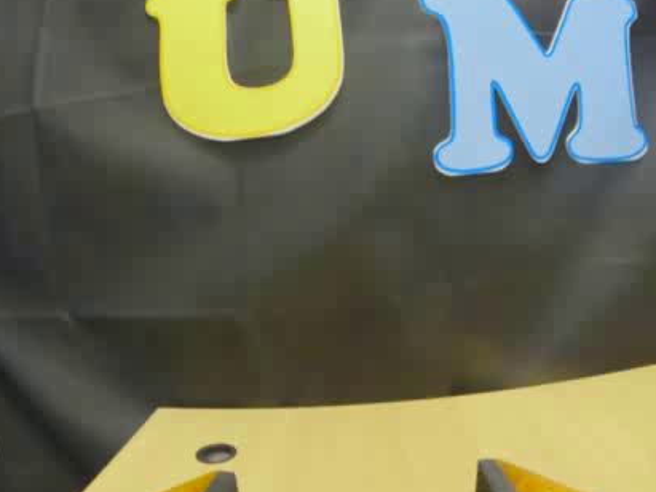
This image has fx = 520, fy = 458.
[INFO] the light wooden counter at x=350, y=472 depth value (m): 0.536
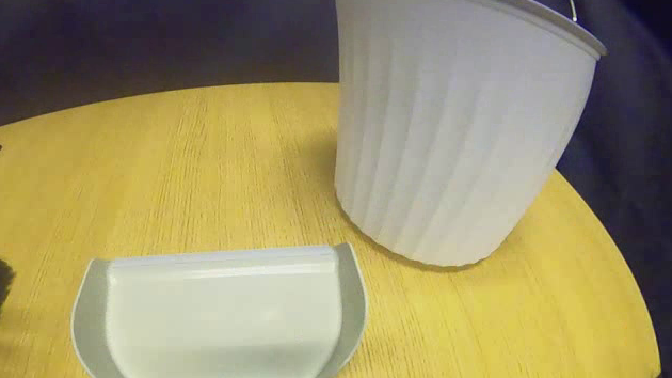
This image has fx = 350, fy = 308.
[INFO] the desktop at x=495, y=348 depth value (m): 0.212
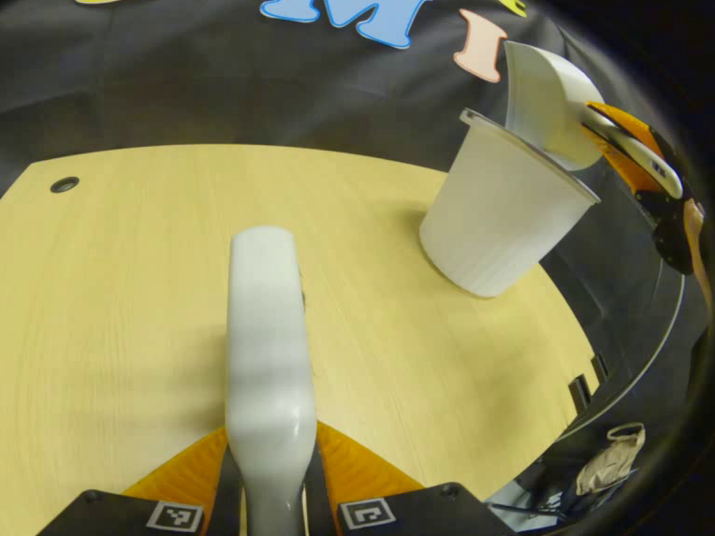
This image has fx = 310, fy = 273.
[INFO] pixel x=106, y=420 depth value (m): 0.135
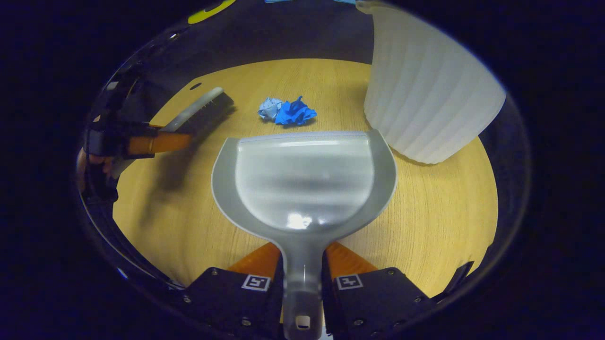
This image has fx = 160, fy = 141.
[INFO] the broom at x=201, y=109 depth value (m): 0.176
